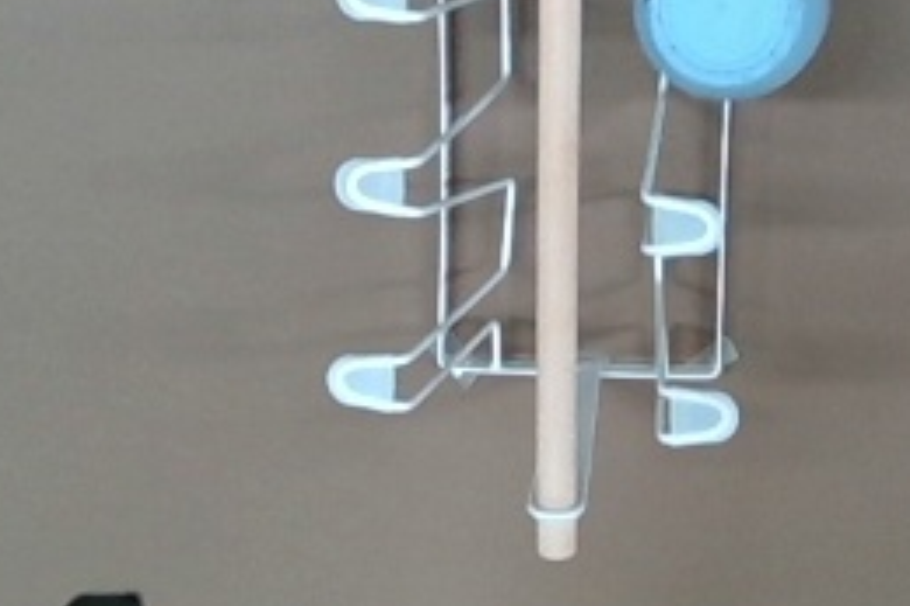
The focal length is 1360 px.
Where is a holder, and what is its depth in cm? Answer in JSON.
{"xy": [551, 176], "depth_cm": 45.2}
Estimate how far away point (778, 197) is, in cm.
62.9
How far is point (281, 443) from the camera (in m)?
0.660
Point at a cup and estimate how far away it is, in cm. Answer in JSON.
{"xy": [733, 1], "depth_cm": 44.8}
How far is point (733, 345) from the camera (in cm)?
64.2
